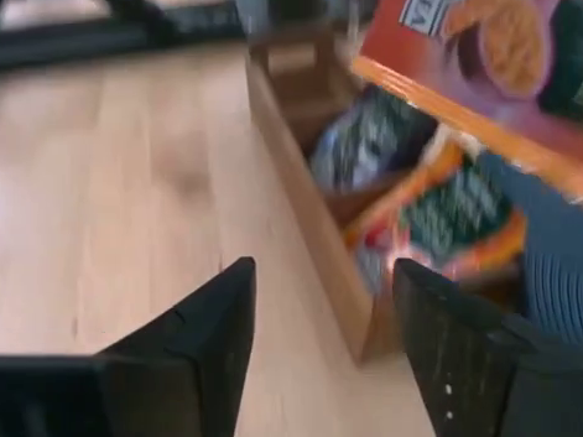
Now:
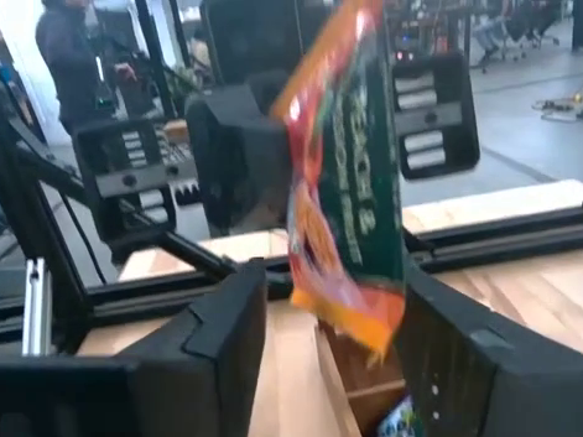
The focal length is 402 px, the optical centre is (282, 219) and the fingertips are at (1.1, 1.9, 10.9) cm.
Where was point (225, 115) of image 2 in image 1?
out of view
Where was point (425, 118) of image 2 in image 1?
out of view
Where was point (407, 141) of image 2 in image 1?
out of view
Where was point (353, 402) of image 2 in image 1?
[291, 127]
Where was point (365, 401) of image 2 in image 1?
[304, 126]
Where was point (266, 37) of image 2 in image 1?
out of view
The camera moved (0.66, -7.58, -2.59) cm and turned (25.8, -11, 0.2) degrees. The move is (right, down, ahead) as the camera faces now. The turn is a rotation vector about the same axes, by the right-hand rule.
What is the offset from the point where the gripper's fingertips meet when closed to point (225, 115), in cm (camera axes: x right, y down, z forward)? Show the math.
Match in image 1: out of view, so can't triangulate
Estimated depth ≈ 15.8 cm
Right of the camera = (x − centre x) × depth ÷ focal length = (225 − 282) × 15.8 ÷ 402 = -2.2 cm
Down from the camera = (y − centre y) × depth ÷ focal length = (115 − 219) × 15.8 ÷ 402 = -4.1 cm
Offset = (right, down, depth) − fingertips = (-2.2, -4.1, 15.8) − (1.1, 1.9, 10.9) = (-3.3, -6.0, 4.9) cm
Would the fingertips close on that exact spot? no
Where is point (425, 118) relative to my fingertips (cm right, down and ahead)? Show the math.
Match in image 1: out of view, so can't triangulate
Estimated depth ≈ 19.2 cm
Right of the camera = (x − centre x) × depth ÷ focal length = (425 − 282) × 19.2 ÷ 402 = 6.8 cm
Down from the camera = (y − centre y) × depth ÷ focal length = (118 − 219) × 19.2 ÷ 402 = -4.8 cm
Offset = (right, down, depth) − fingertips = (6.8, -4.8, 19.2) − (1.1, 1.9, 10.9) = (5.7, -6.7, 8.3) cm
Would the fingertips close on that exact spot? no
